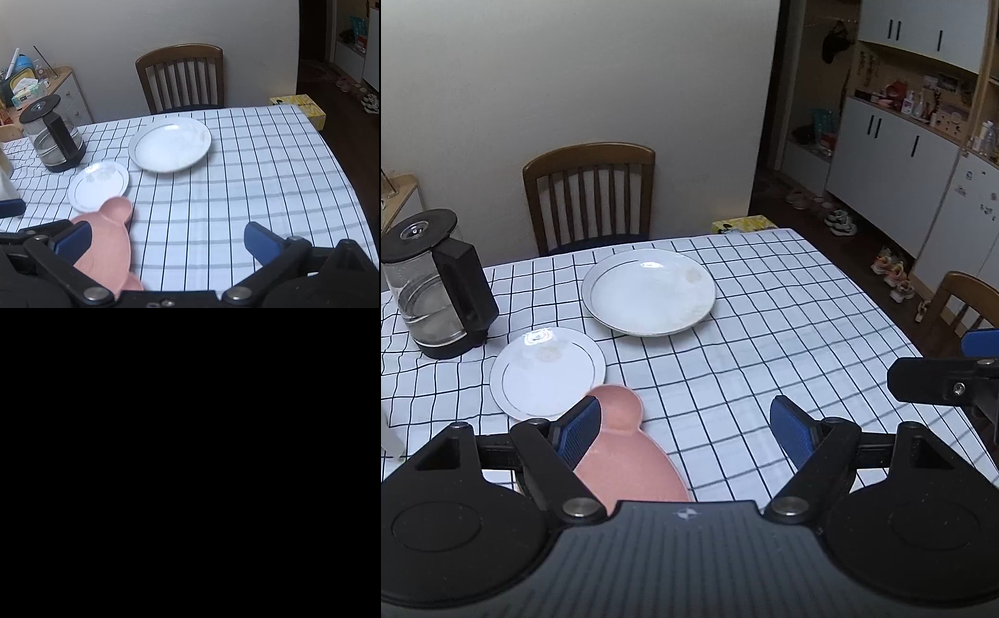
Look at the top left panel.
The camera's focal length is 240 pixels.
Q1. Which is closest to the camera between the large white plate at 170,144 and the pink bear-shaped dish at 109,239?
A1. pink bear-shaped dish

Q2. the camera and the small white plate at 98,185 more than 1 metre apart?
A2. nope

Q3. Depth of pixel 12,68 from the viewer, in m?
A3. 0.990

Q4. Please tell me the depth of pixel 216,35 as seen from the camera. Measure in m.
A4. 1.142

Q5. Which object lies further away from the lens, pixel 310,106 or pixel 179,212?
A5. pixel 310,106

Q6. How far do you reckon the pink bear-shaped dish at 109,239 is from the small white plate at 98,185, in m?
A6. 0.160

